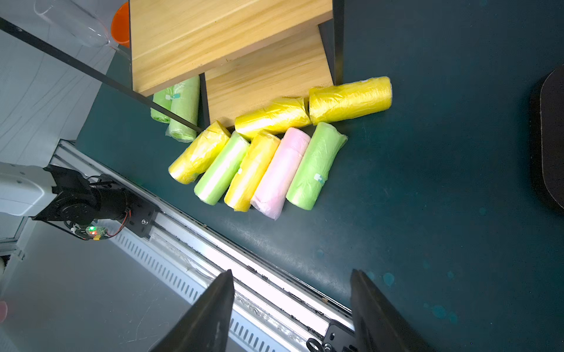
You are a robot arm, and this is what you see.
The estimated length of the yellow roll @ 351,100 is 13.5 cm.
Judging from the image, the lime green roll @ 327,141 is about 13.8 cm long.
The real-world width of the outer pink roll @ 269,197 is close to 4.7 cm.
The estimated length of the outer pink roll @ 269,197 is 14.9 cm.
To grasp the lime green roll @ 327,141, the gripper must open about 5.0 cm.
